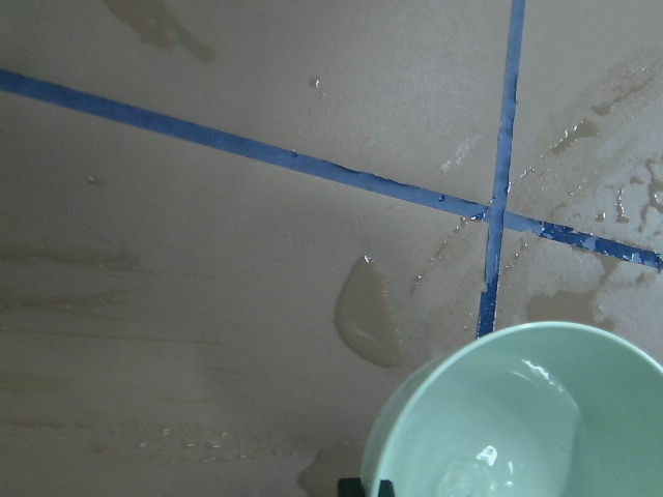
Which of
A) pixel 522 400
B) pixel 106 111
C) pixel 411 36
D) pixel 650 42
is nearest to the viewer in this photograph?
pixel 522 400

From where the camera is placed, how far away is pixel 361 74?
0.276 metres

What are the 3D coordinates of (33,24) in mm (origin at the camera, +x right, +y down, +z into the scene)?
(-144, -109, 230)

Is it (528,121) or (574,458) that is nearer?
(574,458)

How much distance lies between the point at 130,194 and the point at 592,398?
0.743ft

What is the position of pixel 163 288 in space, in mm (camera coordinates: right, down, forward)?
(-81, 18, 233)

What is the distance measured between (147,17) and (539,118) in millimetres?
237

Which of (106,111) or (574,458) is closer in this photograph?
(574,458)

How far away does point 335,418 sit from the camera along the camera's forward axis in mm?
248

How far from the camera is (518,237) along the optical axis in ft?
0.958

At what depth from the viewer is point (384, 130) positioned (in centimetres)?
27.6

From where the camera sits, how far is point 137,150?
0.237 metres

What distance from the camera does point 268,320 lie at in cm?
24.4

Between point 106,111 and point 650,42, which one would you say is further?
point 650,42

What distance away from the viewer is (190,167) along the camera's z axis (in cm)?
24.3

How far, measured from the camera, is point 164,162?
0.240m

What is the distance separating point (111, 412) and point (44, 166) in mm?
118

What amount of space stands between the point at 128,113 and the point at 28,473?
171 millimetres

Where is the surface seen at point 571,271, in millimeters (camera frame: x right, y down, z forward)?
(149, 13, 300)

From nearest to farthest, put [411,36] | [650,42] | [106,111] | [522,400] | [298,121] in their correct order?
[522,400]
[106,111]
[298,121]
[411,36]
[650,42]

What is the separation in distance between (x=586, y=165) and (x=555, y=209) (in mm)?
41

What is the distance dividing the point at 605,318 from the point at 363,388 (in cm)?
16.6

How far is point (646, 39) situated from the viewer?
342 millimetres
